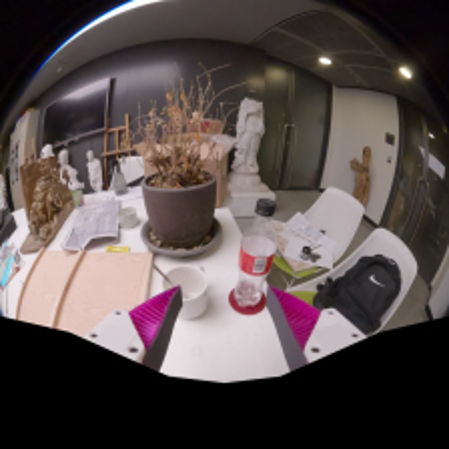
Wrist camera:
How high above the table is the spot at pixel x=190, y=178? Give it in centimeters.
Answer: 21.1 cm
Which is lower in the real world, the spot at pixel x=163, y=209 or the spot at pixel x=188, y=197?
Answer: the spot at pixel x=163, y=209
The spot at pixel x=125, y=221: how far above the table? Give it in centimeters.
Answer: 3.0 cm
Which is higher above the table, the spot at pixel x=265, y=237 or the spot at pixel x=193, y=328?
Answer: the spot at pixel x=265, y=237
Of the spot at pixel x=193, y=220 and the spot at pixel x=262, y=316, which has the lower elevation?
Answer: the spot at pixel x=262, y=316
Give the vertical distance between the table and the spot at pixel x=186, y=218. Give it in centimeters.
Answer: 11.9 cm
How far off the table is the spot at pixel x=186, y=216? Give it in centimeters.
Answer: 12.4 cm
